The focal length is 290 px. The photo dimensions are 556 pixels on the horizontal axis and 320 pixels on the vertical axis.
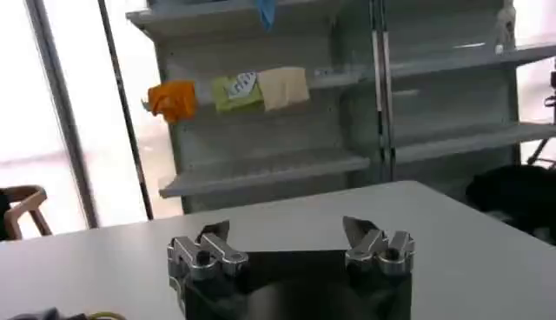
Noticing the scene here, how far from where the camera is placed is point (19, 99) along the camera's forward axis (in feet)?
5.60

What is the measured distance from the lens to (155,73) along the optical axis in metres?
1.66

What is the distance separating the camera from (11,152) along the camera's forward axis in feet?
5.79

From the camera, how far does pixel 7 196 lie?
163.4 cm

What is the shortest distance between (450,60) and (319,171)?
721 millimetres

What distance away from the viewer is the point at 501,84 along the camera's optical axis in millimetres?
1583

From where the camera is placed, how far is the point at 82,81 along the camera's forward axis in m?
1.69

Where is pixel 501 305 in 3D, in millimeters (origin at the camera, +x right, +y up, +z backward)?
(213, -135, -276)

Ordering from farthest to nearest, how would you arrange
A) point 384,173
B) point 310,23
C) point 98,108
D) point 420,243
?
point 98,108 → point 310,23 → point 384,173 → point 420,243

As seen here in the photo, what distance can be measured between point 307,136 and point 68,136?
1.45 metres

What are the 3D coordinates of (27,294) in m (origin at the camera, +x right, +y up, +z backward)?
(-0.373, -0.189, -0.419)

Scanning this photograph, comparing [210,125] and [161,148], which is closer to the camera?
[210,125]

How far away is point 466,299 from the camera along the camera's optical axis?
29.0 centimetres

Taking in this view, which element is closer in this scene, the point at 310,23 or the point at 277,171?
the point at 277,171

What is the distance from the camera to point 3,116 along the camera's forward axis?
1.72 meters

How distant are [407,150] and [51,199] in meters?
2.13

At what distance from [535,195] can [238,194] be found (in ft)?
4.45

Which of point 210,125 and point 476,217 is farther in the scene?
point 210,125

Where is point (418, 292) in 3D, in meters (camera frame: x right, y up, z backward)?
(0.148, -0.138, -0.309)

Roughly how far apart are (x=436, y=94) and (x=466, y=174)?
0.48m

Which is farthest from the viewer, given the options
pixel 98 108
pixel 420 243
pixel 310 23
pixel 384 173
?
pixel 98 108

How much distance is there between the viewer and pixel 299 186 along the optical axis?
1.60 metres

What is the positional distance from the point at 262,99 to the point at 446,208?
812mm
